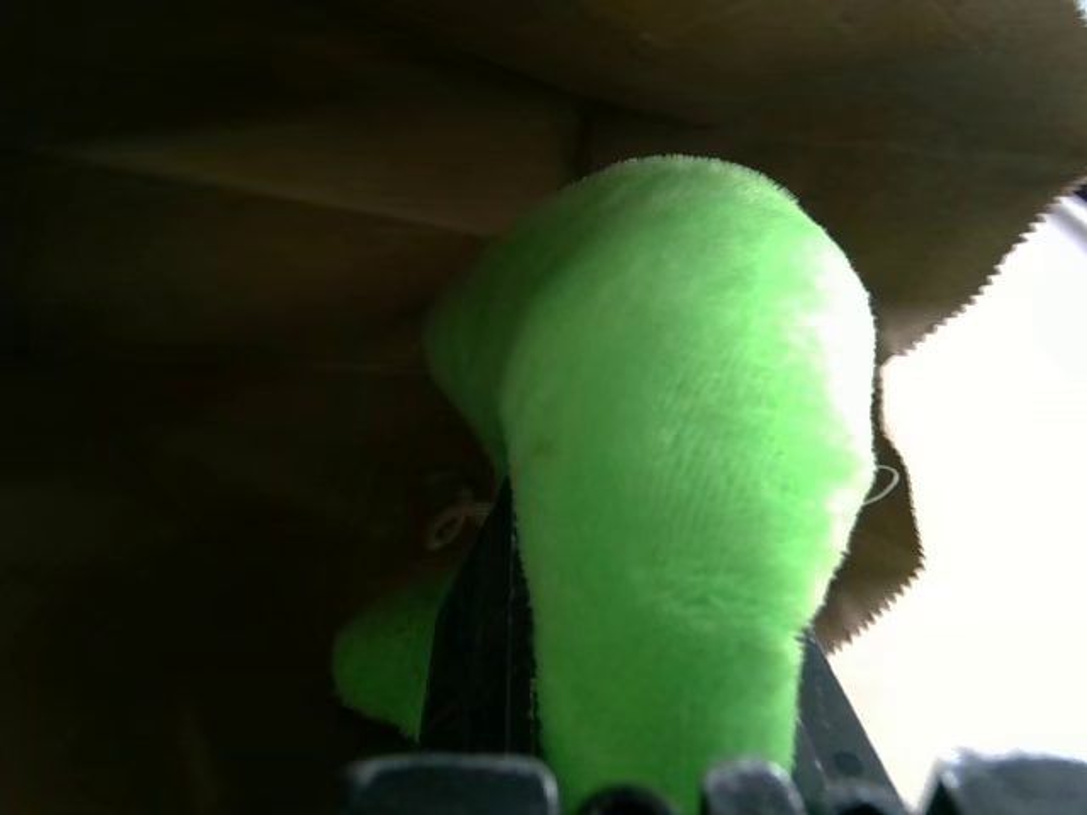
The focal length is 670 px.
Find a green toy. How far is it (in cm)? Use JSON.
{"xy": [678, 494], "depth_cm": 5.9}
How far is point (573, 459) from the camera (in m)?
0.064
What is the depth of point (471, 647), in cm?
6.8
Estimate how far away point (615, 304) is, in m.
0.064
